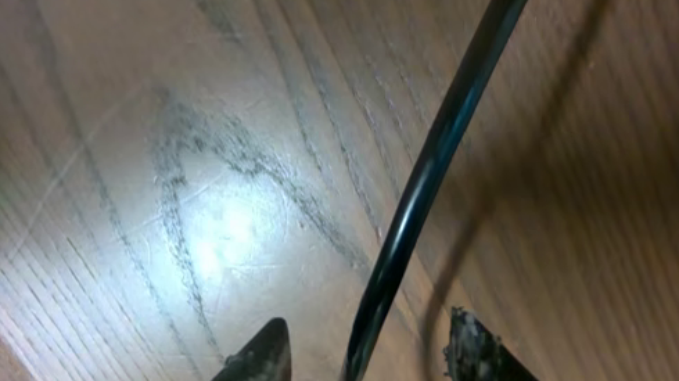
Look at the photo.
Q1. Say the depth of the point at x=15, y=13.
A: 8.6 inches B: 4.0 inches C: 5.8 inches
A1. C

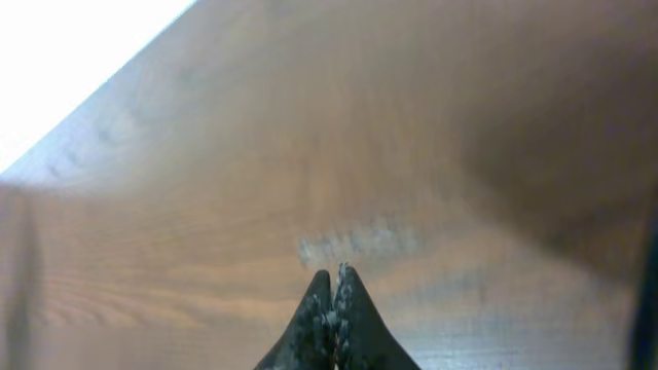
Q2. Say the depth of the point at x=594, y=108.
A: 5.3 inches B: 8.1 inches
A2. A

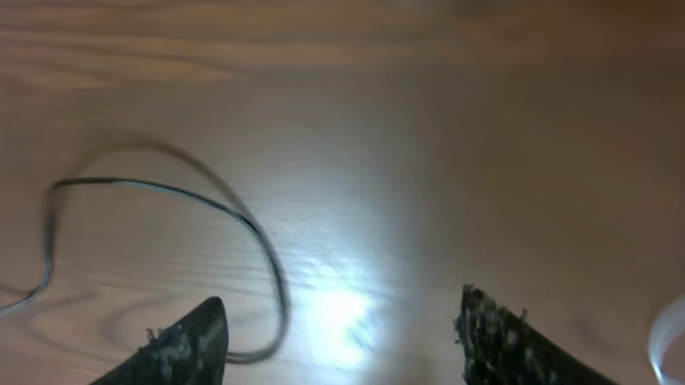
Q3. Say the depth of the point at x=353, y=128.
A: 21.7 inches B: 10.5 inches
A3. B

